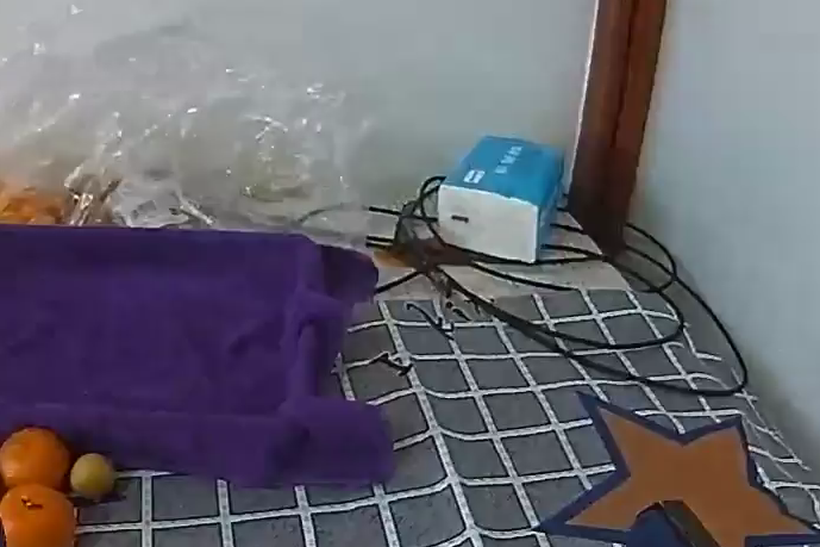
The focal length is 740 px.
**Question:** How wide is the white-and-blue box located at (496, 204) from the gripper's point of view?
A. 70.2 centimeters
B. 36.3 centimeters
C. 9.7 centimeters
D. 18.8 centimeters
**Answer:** C

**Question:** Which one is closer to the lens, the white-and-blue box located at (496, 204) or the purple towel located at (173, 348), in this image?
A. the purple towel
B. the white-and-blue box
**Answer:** A

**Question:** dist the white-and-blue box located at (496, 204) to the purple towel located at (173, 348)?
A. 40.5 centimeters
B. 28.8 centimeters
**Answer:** B

